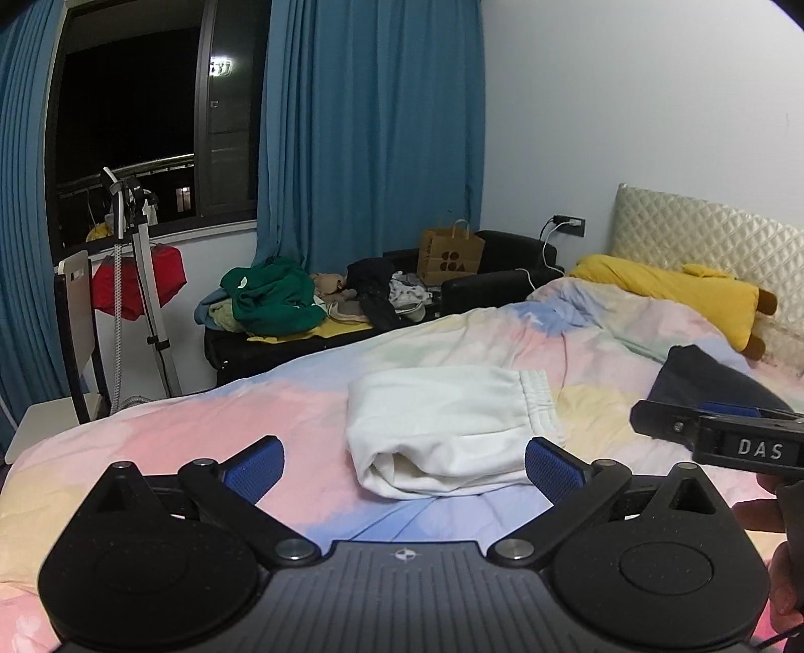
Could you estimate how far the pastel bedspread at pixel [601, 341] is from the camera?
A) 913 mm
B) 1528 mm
A)
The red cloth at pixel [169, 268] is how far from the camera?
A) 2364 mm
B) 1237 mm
B)
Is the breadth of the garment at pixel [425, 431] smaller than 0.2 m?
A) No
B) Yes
A)
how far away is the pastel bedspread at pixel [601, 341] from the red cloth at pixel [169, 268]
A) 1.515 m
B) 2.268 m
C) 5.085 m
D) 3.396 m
A)
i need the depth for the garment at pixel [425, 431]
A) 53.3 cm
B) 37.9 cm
A)
